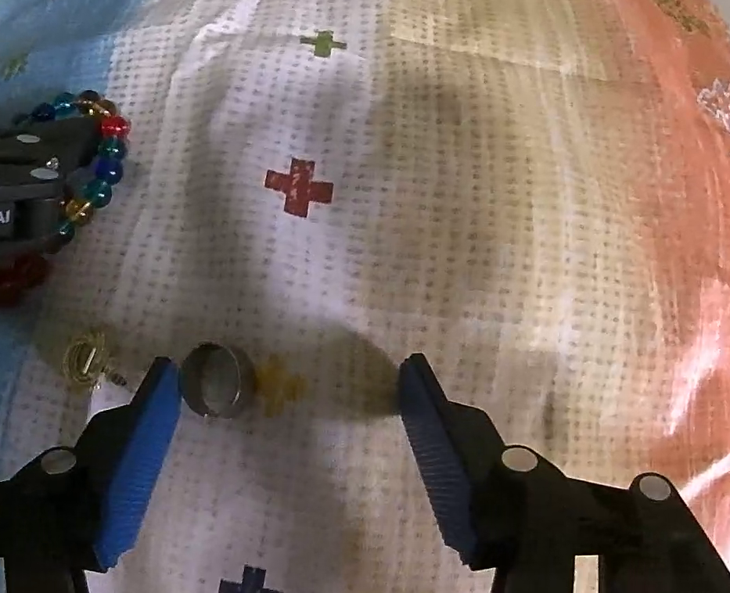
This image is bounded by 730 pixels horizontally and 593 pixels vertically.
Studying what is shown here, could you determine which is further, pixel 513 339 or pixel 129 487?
pixel 513 339

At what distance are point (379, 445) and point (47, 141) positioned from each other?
12.6 centimetres

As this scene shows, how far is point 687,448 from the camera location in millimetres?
126

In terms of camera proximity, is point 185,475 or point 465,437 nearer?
point 465,437

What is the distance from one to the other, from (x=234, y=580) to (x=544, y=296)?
0.378 ft

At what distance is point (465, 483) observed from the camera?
0.249 ft

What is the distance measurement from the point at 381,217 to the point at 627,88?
4.68 inches

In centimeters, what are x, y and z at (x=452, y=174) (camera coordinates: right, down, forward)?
(2.7, -3.6, 14.1)

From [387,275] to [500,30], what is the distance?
0.359ft

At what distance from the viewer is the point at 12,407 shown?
0.118m

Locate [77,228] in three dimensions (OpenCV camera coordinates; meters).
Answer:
(-0.092, -0.021, 0.134)

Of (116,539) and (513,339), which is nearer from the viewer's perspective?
(116,539)

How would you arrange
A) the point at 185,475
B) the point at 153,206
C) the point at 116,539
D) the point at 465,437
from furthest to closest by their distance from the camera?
1. the point at 153,206
2. the point at 185,475
3. the point at 465,437
4. the point at 116,539

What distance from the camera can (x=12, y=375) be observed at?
0.121 m

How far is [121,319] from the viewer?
0.126 m

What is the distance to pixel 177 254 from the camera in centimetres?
13.1

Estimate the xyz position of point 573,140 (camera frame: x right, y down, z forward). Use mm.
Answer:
(73, -51, 149)

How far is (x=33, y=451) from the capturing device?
0.114m

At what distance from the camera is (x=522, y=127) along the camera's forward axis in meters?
0.147

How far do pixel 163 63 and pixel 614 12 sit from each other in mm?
198

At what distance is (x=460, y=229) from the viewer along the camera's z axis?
0.137m

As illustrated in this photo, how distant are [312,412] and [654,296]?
112 mm

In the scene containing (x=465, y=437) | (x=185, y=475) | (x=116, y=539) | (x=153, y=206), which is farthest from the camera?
(x=153, y=206)
